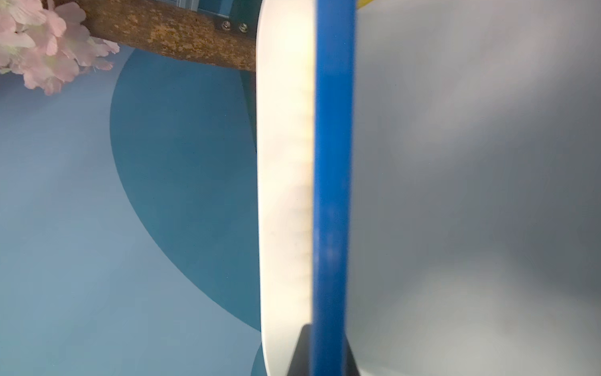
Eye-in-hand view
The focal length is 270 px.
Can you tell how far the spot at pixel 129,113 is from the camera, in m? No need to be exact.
0.41m
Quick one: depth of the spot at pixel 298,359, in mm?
75mm
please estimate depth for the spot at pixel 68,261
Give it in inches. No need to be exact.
14in
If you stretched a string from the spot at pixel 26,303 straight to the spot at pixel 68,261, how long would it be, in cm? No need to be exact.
5cm
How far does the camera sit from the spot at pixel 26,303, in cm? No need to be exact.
32cm
